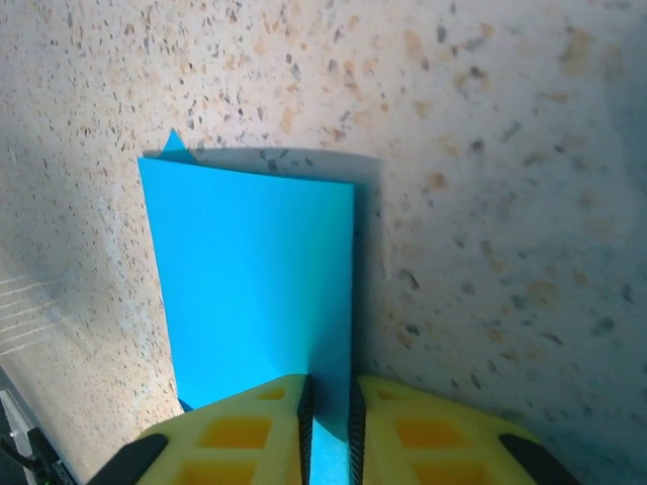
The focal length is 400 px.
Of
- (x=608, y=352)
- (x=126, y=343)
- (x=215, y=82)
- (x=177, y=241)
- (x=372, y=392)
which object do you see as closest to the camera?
(x=608, y=352)

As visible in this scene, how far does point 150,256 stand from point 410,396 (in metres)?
0.112

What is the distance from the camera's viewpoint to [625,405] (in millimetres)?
58

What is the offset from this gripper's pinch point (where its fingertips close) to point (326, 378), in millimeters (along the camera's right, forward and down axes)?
(-1, 3, -3)

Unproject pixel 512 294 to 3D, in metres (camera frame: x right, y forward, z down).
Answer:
(0.031, 0.064, 0.008)

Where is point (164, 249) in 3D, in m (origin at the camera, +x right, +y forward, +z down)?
(-0.055, 0.136, 0.001)

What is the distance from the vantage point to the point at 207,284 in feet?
0.404

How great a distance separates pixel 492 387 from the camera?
71mm

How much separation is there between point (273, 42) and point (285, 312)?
0.204 feet

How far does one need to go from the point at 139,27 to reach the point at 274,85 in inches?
2.34

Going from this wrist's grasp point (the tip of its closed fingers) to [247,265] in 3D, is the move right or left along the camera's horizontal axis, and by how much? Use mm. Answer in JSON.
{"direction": "left", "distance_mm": 22}

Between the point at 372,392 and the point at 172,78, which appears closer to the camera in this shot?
the point at 372,392

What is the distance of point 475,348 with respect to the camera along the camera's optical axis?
0.071 m

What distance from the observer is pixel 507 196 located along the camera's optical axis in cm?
6.1

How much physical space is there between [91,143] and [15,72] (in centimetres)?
8.3

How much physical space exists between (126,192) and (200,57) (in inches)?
2.71

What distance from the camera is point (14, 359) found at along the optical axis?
1.430 ft

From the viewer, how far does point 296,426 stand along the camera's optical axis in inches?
2.62

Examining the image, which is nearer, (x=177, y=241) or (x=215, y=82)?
(x=215, y=82)

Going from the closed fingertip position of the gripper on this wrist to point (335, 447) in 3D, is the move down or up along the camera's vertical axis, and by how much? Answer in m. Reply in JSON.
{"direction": "down", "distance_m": 0.017}

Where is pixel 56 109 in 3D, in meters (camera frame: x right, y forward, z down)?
(-0.118, 0.172, -0.060)

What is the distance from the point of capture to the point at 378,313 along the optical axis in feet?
0.275

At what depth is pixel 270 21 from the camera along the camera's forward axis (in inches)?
3.25

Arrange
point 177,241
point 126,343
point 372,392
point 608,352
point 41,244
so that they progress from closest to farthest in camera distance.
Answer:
point 608,352 → point 372,392 → point 177,241 → point 126,343 → point 41,244

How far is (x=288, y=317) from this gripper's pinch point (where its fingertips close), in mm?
21

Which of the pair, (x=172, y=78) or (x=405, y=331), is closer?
(x=405, y=331)
